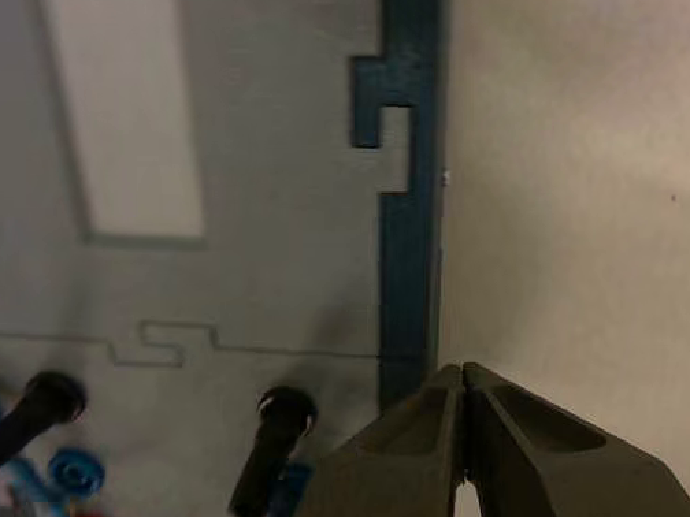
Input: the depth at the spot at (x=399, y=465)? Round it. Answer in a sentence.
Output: It's roughly 8 centimeters from the lens.
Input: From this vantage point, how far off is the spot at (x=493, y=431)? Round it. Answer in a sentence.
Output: I'd say 10 centimeters.
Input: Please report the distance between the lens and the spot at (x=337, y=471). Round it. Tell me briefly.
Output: Around 8 centimeters.
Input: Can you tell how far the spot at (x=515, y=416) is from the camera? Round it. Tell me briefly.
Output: About 10 centimeters from the camera.
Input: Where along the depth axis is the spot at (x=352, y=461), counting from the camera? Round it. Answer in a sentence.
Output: The spot at (x=352, y=461) sits about 8 centimeters away.
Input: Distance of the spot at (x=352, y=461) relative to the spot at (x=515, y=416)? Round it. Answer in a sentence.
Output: My estimate is 3 centimeters.
